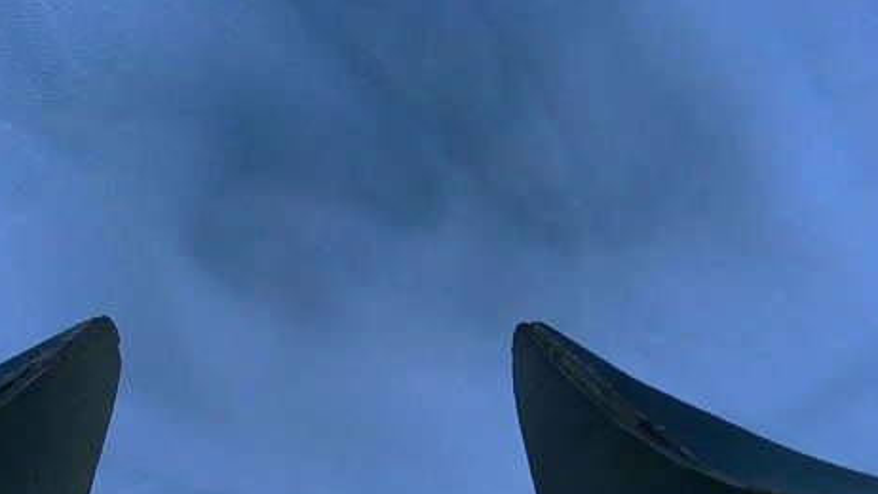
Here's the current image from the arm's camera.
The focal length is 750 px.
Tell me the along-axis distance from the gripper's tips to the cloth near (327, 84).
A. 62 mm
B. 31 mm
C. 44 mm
C.
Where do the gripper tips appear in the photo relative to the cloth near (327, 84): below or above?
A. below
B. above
A.
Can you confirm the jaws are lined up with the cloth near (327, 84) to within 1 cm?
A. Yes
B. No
B.
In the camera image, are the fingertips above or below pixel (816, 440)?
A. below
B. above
B.
